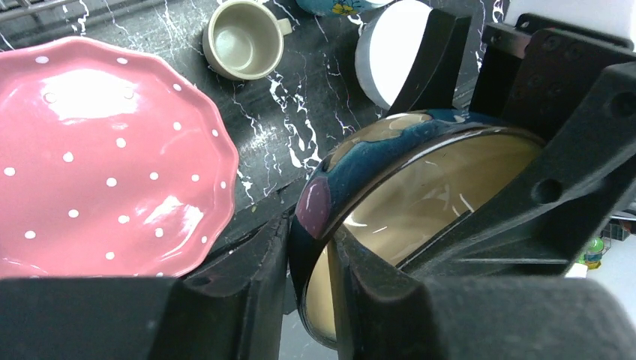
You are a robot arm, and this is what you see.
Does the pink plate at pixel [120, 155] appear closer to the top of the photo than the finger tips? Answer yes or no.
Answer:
Yes.
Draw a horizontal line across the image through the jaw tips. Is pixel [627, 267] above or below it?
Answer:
Pixel [627, 267] appears below the jaw tips in the image.
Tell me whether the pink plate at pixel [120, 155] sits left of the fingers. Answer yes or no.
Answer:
yes
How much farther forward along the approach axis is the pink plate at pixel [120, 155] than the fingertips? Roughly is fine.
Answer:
0.10 m in the pointing direction.
